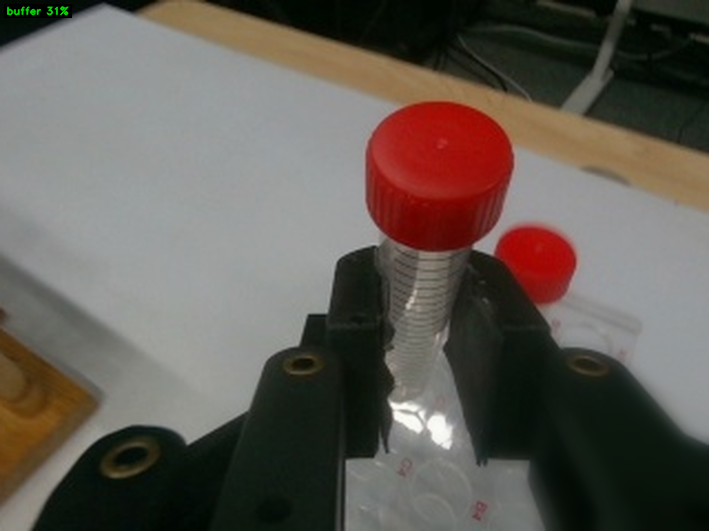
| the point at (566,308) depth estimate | 179 mm |
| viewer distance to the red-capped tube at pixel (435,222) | 55 mm |
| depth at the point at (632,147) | 383 mm |
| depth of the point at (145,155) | 364 mm |
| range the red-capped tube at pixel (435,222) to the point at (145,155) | 359 mm |
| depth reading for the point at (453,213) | 54 mm |
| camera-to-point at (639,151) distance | 378 mm |
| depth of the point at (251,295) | 276 mm |
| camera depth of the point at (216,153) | 364 mm |
